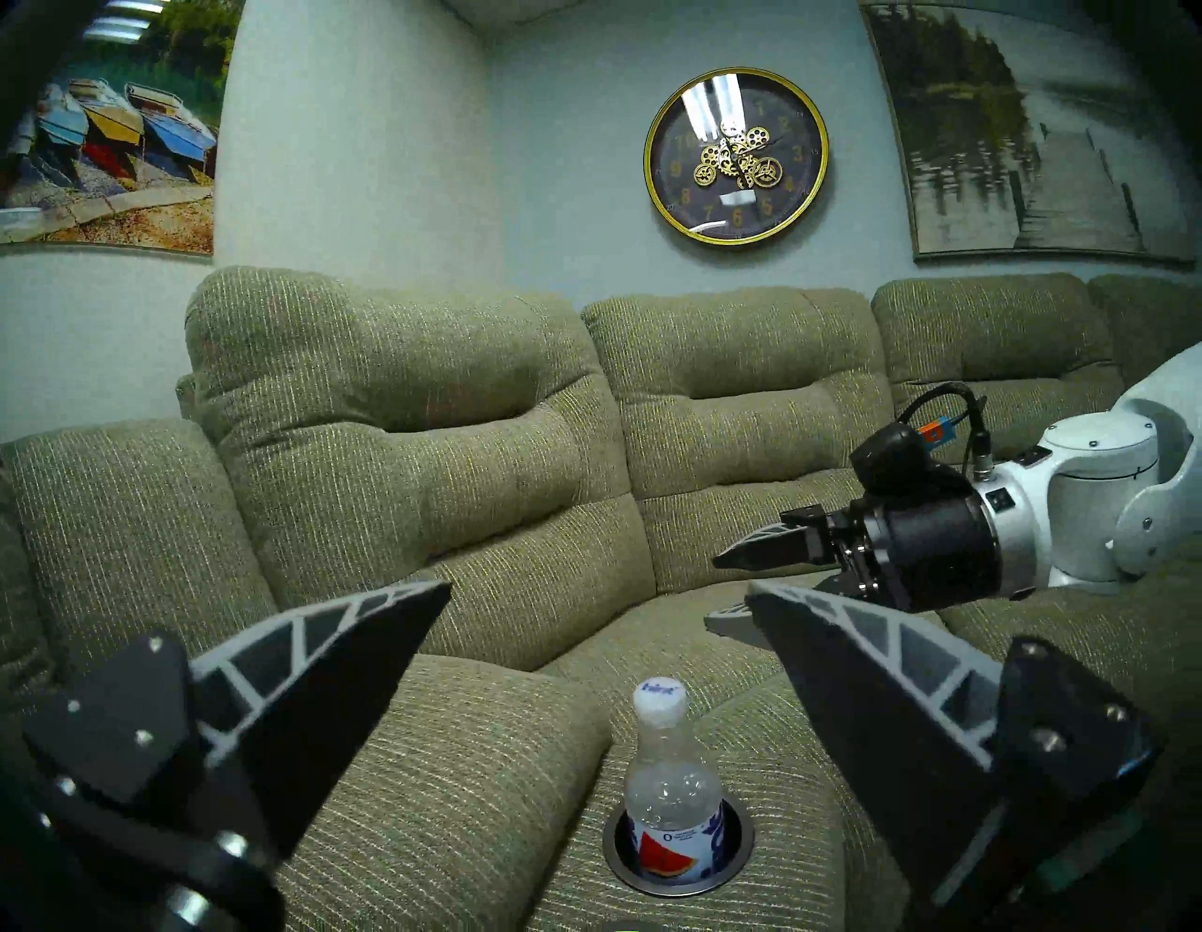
[request] Which would be easier to squeeze onto a nearly full shelf, the white cap at (661, 697) or the clock?
(1) the clock
(2) the white cap
[reply] (2) the white cap
[request] If a camera's view just spans the white cap at (661, 697), would the clock at that same distance fit inside it too?
(1) yes
(2) no
[reply] (2) no
[request] With focus locked on the clock, does the white cap at (661, 697) sit behind the focus or in front of the focus?
(1) in front of the focus
(2) behind the focus
[reply] (1) in front of the focus
[request] Moving straight at a fixed speed, which of the clock or the white cap at (661, 697) would take the camera fewer seconds to touch?
(1) the white cap
(2) the clock
[reply] (1) the white cap
